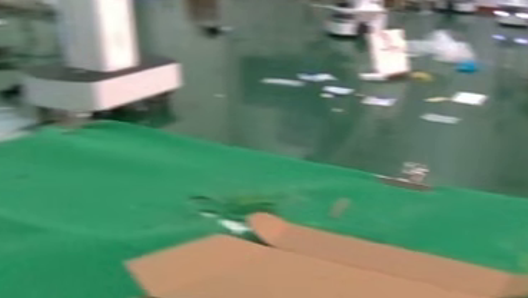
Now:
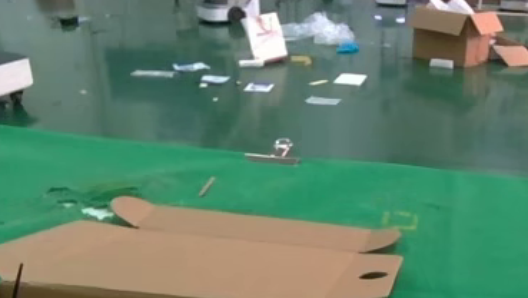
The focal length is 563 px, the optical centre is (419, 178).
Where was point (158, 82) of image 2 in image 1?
[285, 90]
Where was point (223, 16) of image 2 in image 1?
[350, 30]
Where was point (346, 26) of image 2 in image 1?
[468, 45]
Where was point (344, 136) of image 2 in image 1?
[458, 156]
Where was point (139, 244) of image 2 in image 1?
[275, 267]
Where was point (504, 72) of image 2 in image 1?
out of view
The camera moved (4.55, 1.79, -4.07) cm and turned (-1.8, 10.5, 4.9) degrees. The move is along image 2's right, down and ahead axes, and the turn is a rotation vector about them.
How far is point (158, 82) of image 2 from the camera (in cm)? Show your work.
Same point in image 1: (285, 90)
Lens distortion: small
Without the rotation = (285, 90) rotated by (1.8, -10.5, -4.9) degrees = (160, 83)
Shift in x = 160 - 158 = 2 px, too small to triangulate
Depth ≈ 321.8 cm
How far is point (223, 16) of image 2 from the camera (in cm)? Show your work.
Same point in image 1: (350, 30)
Lens distortion: small
Without the rotation = (350, 30) rotated by (1.8, -10.5, -4.9) degrees = (227, 15)
Shift in x = 227 - 223 = 4 px, too small to triangulate
Depth ≈ 458.5 cm
